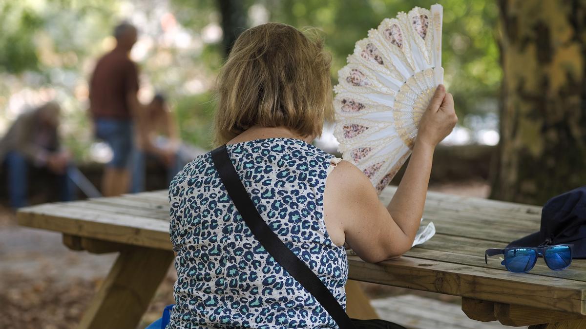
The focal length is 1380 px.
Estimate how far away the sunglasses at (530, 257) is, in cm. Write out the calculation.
Endpoints: (484, 261), (572, 257)
Real span ≈ 20.4 cm
Span in the image = √((572 - 484)² + (261 - 257)²) = 88 px
Distance from the camera = focal length × real span / span in the image = 1380 × 20.4 / 88 = 319.9 cm
